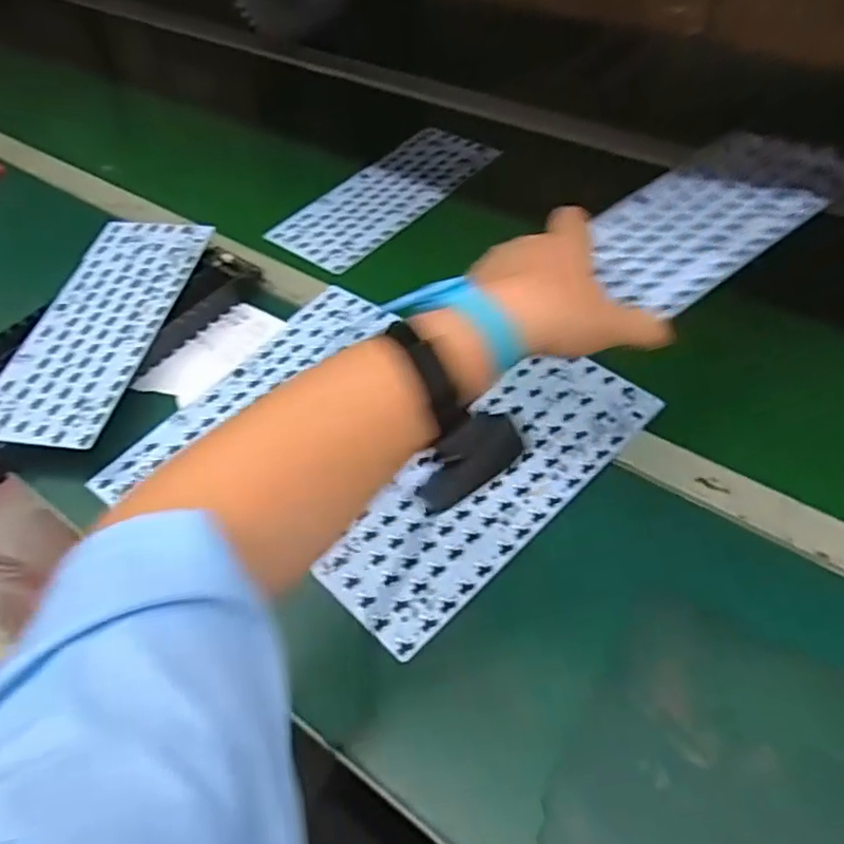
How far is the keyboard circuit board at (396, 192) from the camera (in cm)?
83.2
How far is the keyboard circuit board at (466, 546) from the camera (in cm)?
53.7
